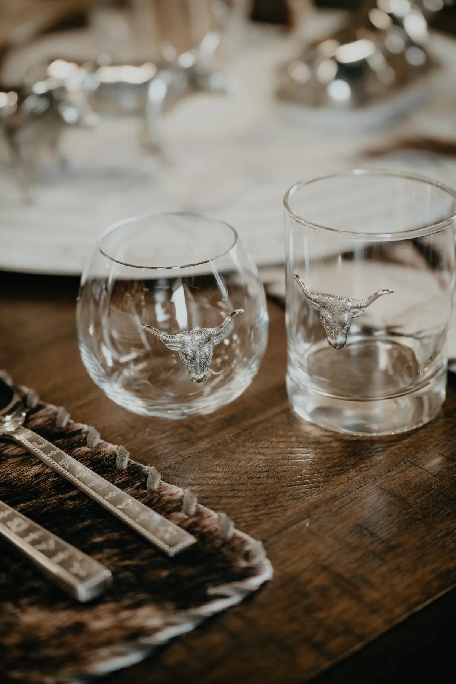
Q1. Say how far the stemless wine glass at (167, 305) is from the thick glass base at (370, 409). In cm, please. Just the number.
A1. 11.8

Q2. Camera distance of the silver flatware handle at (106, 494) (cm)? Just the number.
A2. 54.0

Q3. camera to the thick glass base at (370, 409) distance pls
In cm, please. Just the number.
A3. 57.8

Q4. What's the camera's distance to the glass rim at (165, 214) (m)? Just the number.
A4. 0.624

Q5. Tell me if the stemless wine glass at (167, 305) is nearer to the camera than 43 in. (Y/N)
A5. Y.

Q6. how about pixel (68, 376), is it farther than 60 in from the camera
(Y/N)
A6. N.

